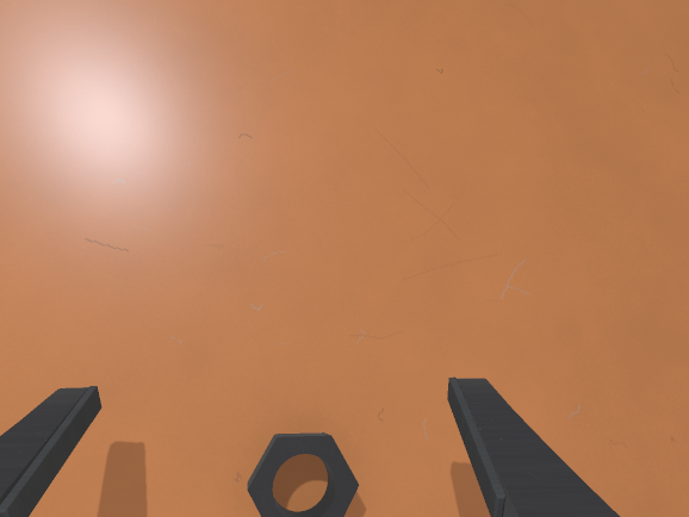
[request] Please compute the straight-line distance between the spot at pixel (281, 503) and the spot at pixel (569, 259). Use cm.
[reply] 12.7 centimeters
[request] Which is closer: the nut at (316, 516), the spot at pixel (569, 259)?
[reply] the nut at (316, 516)
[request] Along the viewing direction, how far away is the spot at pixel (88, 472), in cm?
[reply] 13.5 centimeters
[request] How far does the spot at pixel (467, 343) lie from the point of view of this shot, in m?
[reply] 0.165 meters
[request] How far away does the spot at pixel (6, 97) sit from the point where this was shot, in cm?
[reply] 15.9 centimeters
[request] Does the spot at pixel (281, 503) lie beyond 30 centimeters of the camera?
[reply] no
